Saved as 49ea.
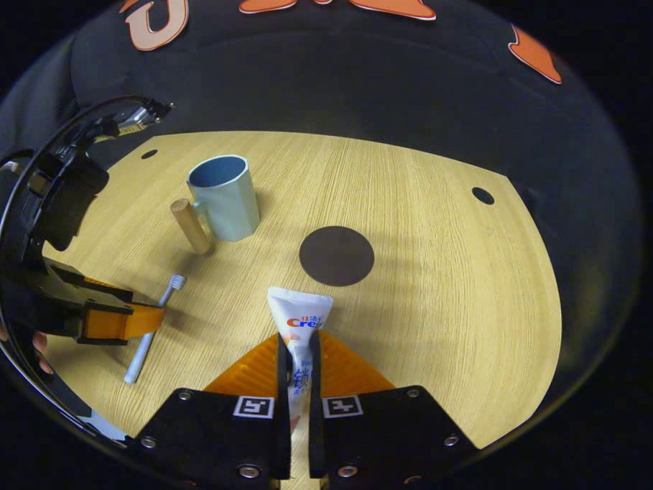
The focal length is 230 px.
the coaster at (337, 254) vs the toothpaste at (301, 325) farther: the coaster
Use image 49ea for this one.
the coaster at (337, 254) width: 3.3 inches
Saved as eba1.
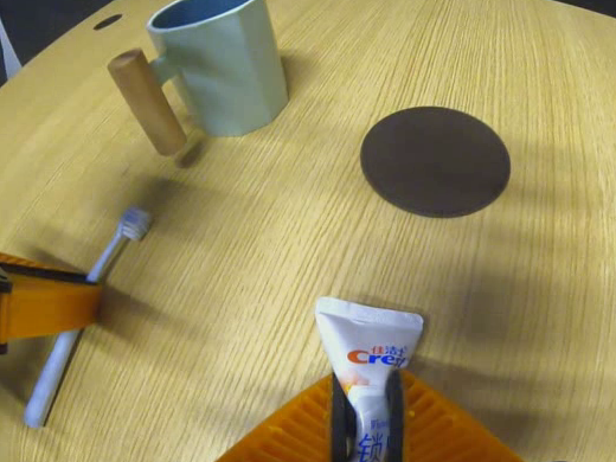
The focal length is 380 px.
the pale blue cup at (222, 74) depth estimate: 6.9 inches
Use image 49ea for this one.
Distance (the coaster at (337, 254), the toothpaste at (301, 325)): 5.0 inches
